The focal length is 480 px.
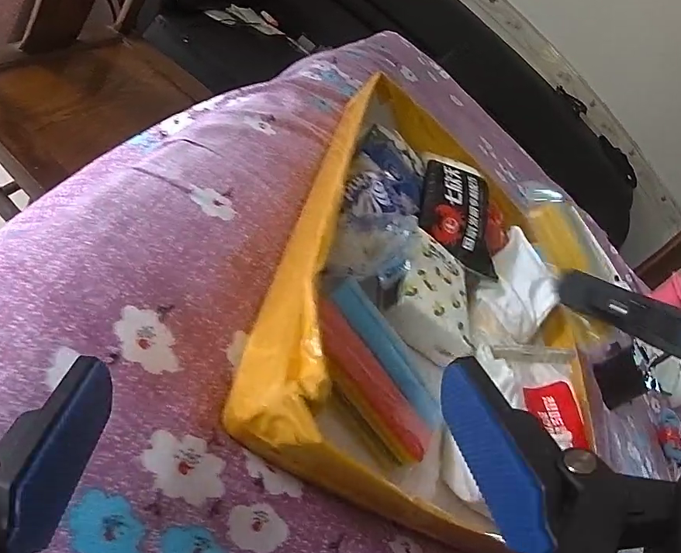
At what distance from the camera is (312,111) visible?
1.091ft

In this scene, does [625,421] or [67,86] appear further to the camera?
[67,86]

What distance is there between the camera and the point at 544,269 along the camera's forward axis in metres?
0.360

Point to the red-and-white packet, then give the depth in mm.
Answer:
(558,413), 236 mm

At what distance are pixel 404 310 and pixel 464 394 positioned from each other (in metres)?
0.129

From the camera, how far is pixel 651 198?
72.23 inches

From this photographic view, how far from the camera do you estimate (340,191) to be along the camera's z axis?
20.8 cm

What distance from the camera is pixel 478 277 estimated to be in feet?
1.098

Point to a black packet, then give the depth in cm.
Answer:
[459,219], 32.2 cm

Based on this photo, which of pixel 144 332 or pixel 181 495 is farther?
pixel 144 332

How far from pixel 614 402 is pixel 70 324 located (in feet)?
1.661

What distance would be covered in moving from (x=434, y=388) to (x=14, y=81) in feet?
2.121

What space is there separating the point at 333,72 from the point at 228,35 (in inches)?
35.76

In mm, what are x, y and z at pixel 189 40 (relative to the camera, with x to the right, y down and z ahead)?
(-364, -582, 1033)

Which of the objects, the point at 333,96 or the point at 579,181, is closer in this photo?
the point at 333,96

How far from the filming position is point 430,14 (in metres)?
1.468

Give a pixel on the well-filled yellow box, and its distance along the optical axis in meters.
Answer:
[281,331], 0.159 meters

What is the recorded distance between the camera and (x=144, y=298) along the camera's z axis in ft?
0.517

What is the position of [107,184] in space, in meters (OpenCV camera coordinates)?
(-0.102, -0.040, 0.189)

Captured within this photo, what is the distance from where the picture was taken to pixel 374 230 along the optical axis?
236 mm
